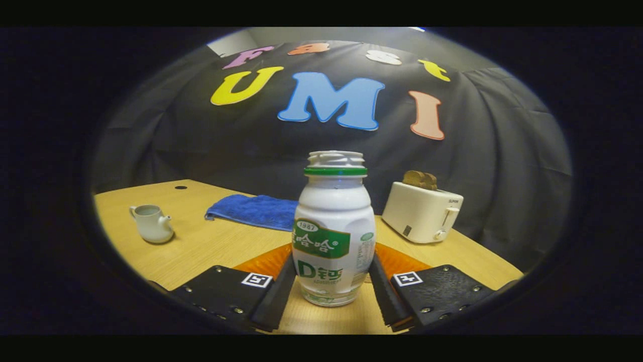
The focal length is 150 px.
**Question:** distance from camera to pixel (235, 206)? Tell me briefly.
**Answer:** I'd say 34.4 centimetres.

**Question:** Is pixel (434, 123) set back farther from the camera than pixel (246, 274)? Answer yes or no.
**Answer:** yes

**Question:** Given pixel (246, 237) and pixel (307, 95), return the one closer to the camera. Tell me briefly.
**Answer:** Going with pixel (246, 237).

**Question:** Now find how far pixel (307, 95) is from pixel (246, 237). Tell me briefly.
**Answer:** Around 52.5 centimetres.

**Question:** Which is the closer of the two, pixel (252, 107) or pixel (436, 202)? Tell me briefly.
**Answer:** Pixel (436, 202), it seems.

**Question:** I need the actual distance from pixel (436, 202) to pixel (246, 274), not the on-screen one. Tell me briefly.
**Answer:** The distance is about 38.1 centimetres.

